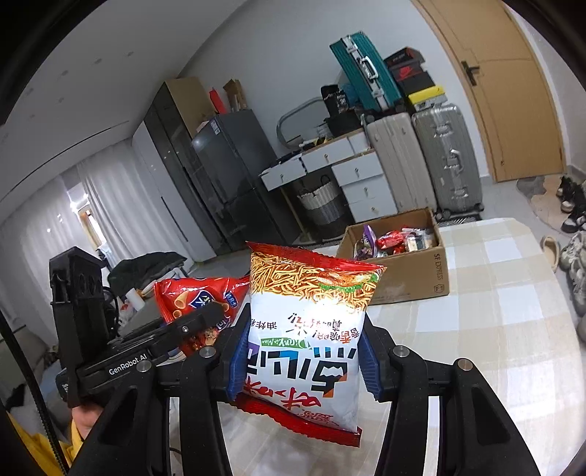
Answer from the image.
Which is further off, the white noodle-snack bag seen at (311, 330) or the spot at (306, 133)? the spot at (306, 133)
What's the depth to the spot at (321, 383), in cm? ~9.0 cm
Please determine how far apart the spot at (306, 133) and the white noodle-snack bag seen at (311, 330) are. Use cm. ~225.0 cm
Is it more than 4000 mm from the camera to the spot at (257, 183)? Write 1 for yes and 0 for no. 0
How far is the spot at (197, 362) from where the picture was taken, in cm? ~7.0 cm
